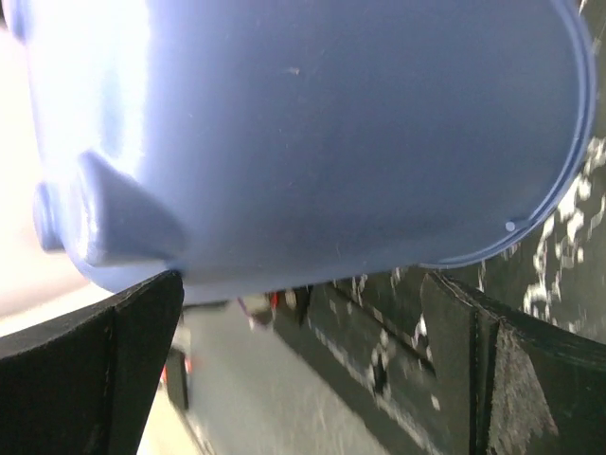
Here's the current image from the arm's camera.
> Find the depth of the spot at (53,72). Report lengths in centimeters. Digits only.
14.1
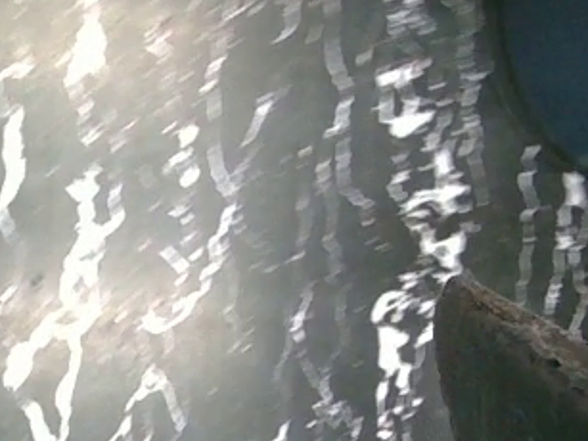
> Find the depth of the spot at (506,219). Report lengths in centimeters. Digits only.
53.5
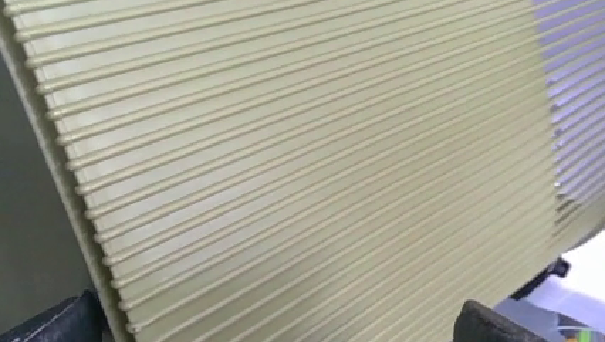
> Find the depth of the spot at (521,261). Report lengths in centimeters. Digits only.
23.4
